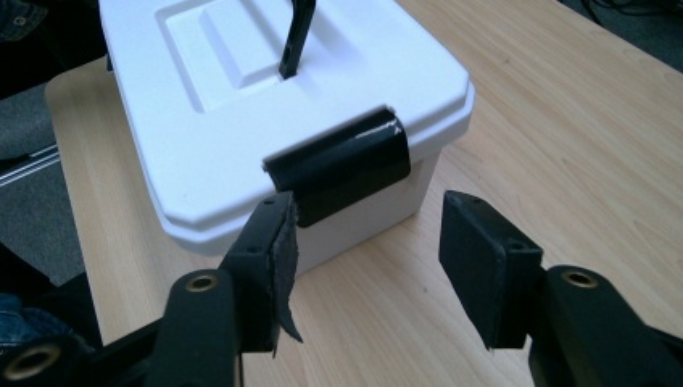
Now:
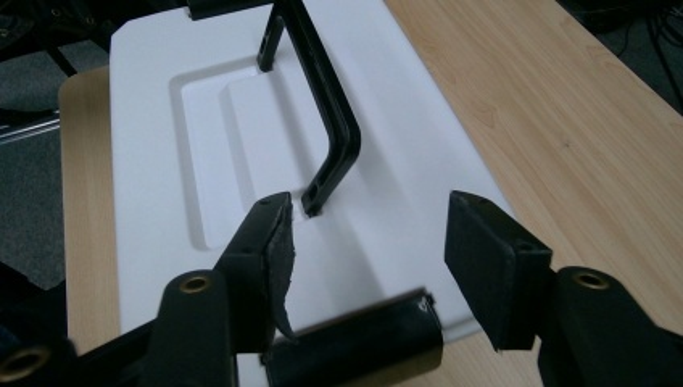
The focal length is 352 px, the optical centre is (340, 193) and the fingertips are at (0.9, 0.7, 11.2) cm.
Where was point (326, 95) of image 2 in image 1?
out of view
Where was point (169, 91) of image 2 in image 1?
[157, 20]
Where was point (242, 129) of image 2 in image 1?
[223, 35]
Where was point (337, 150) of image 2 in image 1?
[299, 7]
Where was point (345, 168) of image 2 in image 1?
[307, 17]
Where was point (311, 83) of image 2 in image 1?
out of view
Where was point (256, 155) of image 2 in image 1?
[239, 49]
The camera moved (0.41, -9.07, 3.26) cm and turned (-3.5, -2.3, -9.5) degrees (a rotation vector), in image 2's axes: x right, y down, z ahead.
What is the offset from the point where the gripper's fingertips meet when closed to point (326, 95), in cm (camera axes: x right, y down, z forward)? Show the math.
Match in image 1: out of view, so can't triangulate
Estimated depth ≈ 14.3 cm
Right of the camera = (x − centre x) × depth / focal length = (326 − 340) × 14.3 / 352 = -0.6 cm
Down from the camera = (y − centre y) × depth / focal length = (95 − 193) × 14.3 / 352 = -4.0 cm
Offset = (right, down, depth) − fingertips = (-0.6, -4.0, 14.3) − (0.9, 0.7, 11.2) = (-1.5, -4.7, 3.1) cm
Would closing now pinch that exact spot? no
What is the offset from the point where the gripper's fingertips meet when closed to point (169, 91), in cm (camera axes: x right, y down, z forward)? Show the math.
Match in image 1: (157, 20)
Lens distortion: small
Corrected for the turn = (157, 20) rotated by (3.5, 2.3, 9.5) degrees = (202, -32)
Shift in y = -32 − 91 = -123 px
Pixels from centre = -32 − 193 = -225 px
Depth = (focal length × move down − pixels from centre × move ahead) / shift = (352 × (-9.07) − (-225) × 3.26) / (-123) = (-3192.64 − (-733.5)) / (-123) = -2459.14 / (-123) = 20.0 cm
Right of the camera = (x − centre x) × depth / focal length = (169 − 340) × 20.0 / 352 = -9.7 cm
Down from the camera = (y − centre y) × depth / focal length = (91 − 193) × 20.0 / 352 = -5.8 cm
Offset = (right, down, depth) − fingertips = (-9.7, -5.8, 20.0) − (0.9, 0.7, 11.2) = (-10.6, -6.5, 8.8) cm
Would closing now pinch that exact spot? no
